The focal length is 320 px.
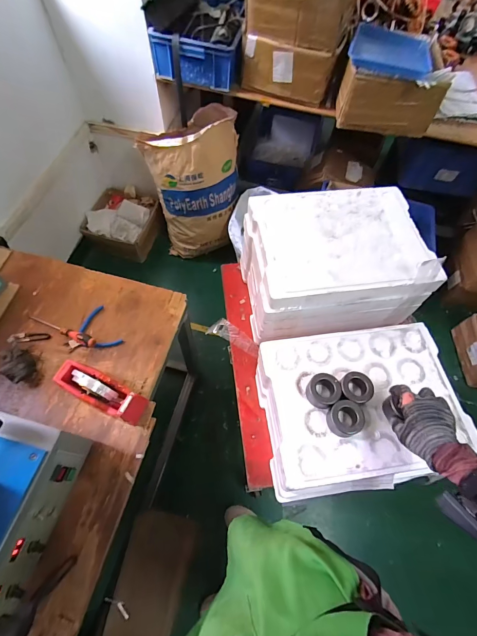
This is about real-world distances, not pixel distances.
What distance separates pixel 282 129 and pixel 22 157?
1.626 m

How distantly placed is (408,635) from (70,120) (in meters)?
1.791

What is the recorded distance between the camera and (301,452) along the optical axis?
0.589m

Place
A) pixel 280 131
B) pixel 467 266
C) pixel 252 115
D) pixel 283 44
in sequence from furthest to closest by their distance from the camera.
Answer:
pixel 280 131, pixel 252 115, pixel 467 266, pixel 283 44

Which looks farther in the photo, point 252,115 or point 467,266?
point 252,115

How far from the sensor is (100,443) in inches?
29.84

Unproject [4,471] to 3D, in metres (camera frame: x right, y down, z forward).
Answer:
(-0.407, 0.267, 0.562)

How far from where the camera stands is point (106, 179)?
169.9 centimetres

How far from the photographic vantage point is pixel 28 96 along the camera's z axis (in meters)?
1.180

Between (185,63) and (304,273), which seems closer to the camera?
(304,273)

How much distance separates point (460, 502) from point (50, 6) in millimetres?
1772

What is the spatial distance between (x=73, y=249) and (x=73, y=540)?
1367 mm

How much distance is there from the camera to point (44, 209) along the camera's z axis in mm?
1391

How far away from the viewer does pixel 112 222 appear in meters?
1.691

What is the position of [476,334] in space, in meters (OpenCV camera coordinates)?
(1.079, 0.072, 1.463)

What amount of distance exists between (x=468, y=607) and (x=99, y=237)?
2142mm

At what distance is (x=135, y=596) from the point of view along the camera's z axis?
1.104 meters

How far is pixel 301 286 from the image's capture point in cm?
64.0

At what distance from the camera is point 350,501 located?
4.457 feet

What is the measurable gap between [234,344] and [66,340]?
45.1 centimetres

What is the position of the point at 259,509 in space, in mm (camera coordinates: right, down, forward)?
(81, 728, 1233)

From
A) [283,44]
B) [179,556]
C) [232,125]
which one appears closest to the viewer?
[283,44]

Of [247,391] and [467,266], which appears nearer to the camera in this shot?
[247,391]
